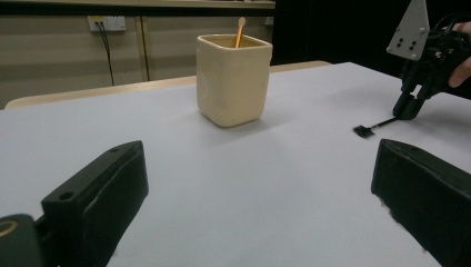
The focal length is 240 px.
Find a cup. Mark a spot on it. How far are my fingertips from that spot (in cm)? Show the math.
Where the fingertips would meet: pixel (256, 149), depth ≈ 11.4 cm
Cup: pixel (233, 78), depth ≈ 29.4 cm
Forward = object depth - fingertip depth = 29.4 - 11.4 = 18.0 cm
Right of the fingertips ≈ -1.2 cm
Down from the fingertips ≈ -7.4 cm
Straight-line distance = sqrt(forward^2 + right^2 + down^2) = sqrt(18.0^2 + (-1.2)^2 + (-7.4)^2) = 19.5 cm
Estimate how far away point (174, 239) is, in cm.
18.9
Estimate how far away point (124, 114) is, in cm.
35.5
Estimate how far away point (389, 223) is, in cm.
21.8
